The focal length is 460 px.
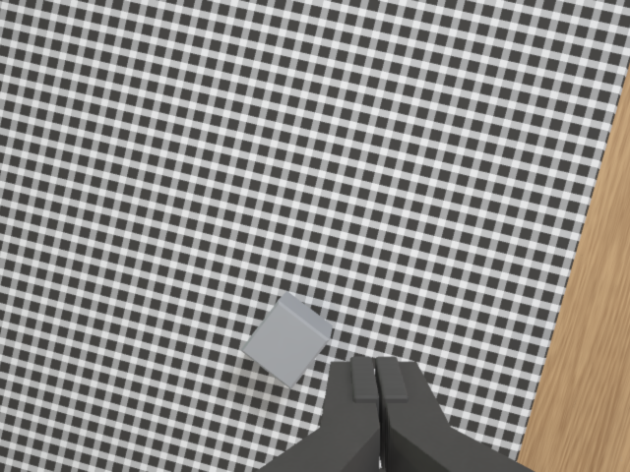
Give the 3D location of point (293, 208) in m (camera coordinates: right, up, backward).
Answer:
(-0.010, 0.013, -0.230)

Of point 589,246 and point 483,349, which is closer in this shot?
point 483,349

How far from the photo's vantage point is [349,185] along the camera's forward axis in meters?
0.227

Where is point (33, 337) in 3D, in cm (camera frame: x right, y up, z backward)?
(-14.6, -5.3, -24.4)

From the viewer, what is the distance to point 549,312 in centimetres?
22.1

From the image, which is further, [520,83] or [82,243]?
[82,243]

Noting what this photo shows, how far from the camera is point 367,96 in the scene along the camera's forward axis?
0.224 metres

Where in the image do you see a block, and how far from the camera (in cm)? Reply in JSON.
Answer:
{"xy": [287, 339], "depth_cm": 20.4}

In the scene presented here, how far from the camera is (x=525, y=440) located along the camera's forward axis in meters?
0.822

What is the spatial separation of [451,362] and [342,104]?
0.449 ft

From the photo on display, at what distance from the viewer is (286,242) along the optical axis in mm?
231

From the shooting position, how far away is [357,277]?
0.749 feet

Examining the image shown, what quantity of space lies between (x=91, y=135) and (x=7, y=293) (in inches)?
3.70

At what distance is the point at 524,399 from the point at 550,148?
0.122 meters

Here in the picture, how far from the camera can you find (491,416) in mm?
226

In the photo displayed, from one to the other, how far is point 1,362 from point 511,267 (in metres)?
0.265

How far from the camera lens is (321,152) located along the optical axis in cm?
22.7
